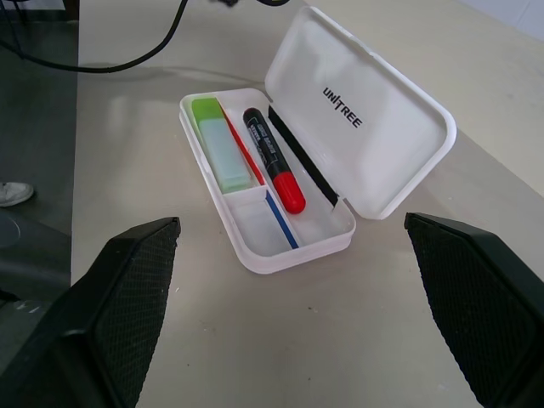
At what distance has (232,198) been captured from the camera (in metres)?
0.260

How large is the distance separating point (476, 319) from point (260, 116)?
10.97 inches

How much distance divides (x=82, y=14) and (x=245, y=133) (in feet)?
1.254

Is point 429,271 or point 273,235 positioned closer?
point 429,271

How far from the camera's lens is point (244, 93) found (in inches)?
14.00

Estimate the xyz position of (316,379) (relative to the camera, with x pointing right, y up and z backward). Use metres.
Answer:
(0.026, -0.098, -0.185)

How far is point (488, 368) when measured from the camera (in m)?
0.066

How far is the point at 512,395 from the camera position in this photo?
0.199ft

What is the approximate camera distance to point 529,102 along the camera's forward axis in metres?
0.464

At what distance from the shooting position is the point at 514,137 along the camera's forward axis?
393 mm

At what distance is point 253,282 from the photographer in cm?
22.4

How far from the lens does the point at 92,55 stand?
0.417 m

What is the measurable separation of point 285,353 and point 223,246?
0.085 m

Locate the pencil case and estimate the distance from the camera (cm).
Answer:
[388, 166], 24.1 cm

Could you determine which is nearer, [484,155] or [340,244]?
[340,244]

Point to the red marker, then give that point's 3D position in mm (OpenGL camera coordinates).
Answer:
(272,161), at (2, 36, -283)

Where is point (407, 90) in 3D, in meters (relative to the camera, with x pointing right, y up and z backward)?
(0.094, 0.077, -0.229)

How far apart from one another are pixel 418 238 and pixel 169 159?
0.823 ft

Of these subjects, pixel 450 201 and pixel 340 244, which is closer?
pixel 340 244
